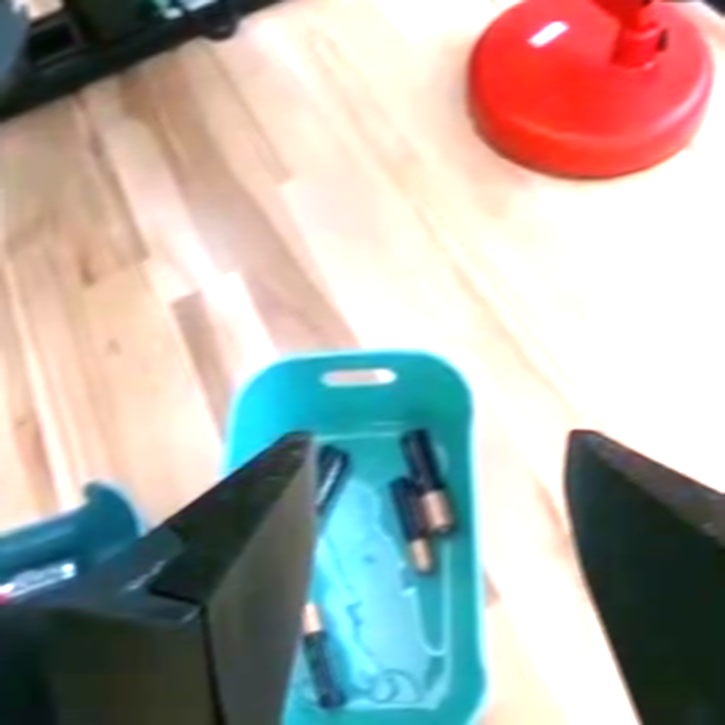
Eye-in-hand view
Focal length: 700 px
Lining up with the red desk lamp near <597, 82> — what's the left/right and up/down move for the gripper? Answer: 5 in to the right, 2 in up
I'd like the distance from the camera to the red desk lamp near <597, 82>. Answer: 16 in
